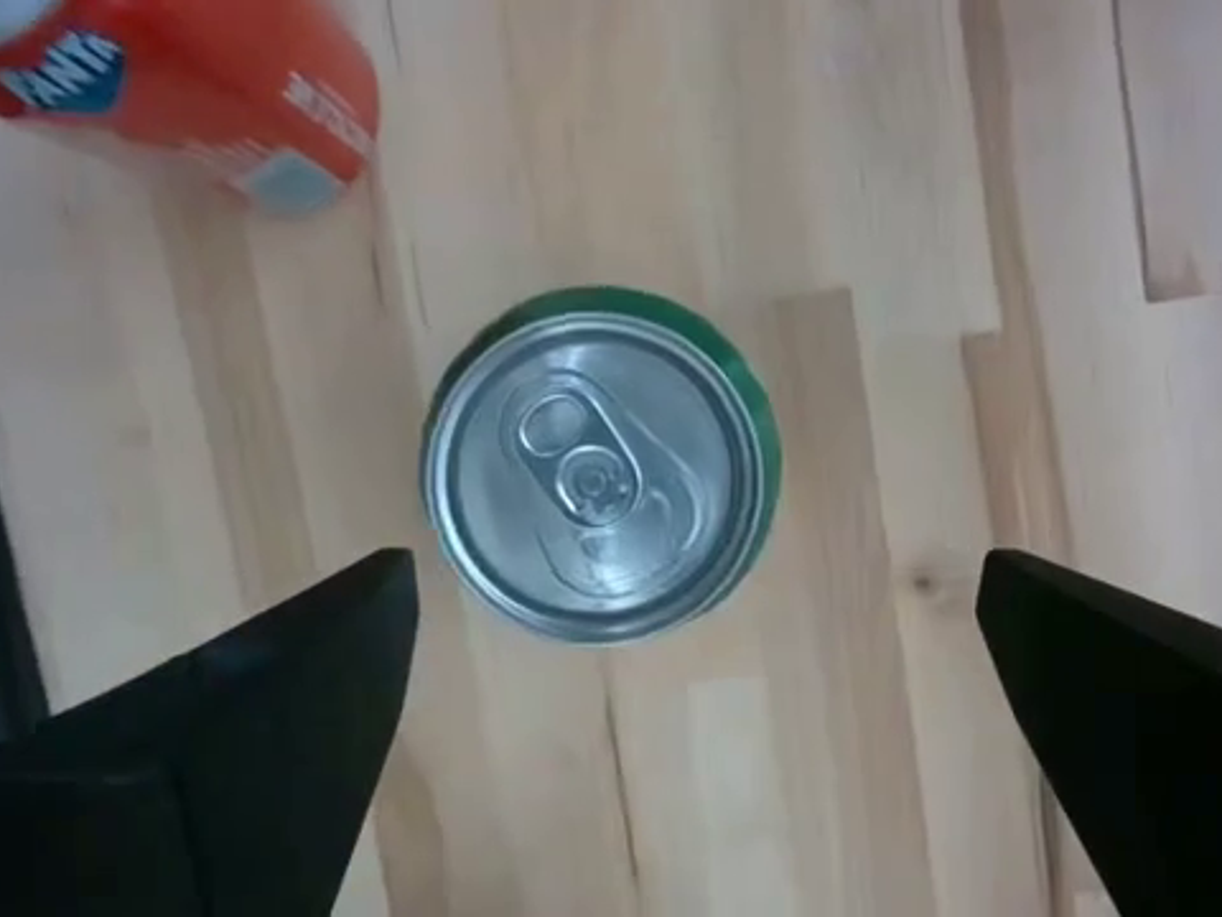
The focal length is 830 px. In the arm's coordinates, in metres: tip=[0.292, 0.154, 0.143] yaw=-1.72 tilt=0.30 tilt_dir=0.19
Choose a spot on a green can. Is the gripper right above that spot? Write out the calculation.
Green can: at (594, 472)
Spot straight below the gripper: (725, 553)
Gap right in the image ≈ -0.021 m
Gap up in the image ≈ 0.013 m
Image right, in the arm's axes = (cos(yaw), sin(yaw)) = (cos(-1.72), sin(-1.72)) = (-0.149, -0.989)
Image up, in the arm's axes = (-sin(yaw), cos(yaw)) = (0.989, -0.149)
Move = gap right × image right + gap up × image up = -0.021 × (-0.149, -0.989) + 0.013 × (0.989, -0.149) = (0.016, 0.019) m
New position = tip + move = (0.292, 0.154) + (0.016, 0.019) = (0.308, 0.173) m
Length of the move = √(0.016² + 0.019²) = 0.025 m
Lined up (within 0.02 m)? 0.025 ≥ 0.02, so no
